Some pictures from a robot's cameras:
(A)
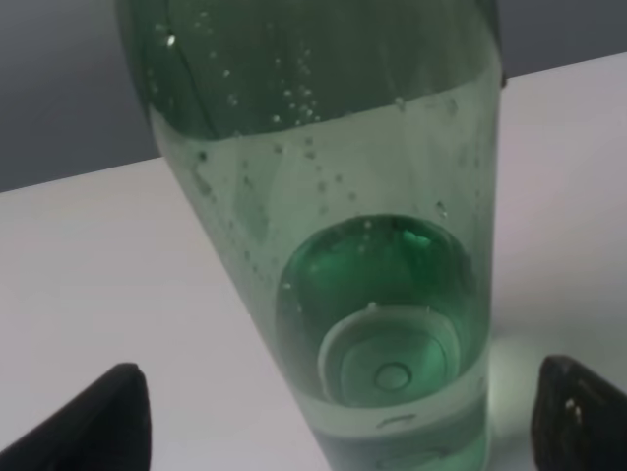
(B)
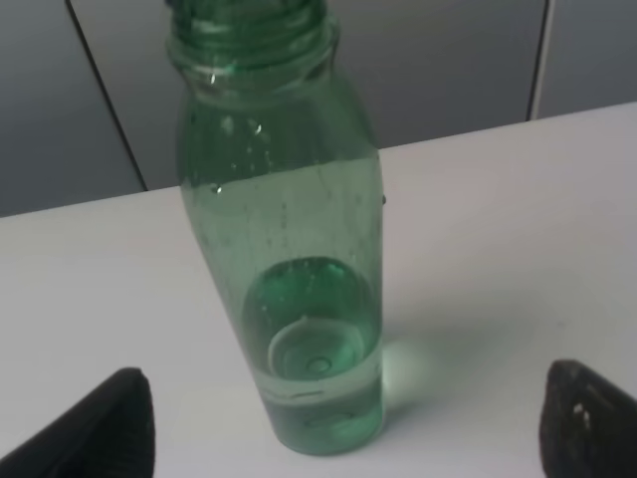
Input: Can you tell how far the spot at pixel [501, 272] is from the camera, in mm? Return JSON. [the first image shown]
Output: {"result_mm": 244}
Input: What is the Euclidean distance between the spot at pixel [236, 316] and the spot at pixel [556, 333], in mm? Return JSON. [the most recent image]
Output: {"result_mm": 181}
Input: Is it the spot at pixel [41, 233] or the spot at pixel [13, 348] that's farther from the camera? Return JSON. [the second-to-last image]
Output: {"result": "spot at pixel [41, 233]"}
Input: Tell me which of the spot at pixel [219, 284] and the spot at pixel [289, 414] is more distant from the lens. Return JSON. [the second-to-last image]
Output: {"result": "spot at pixel [219, 284]"}
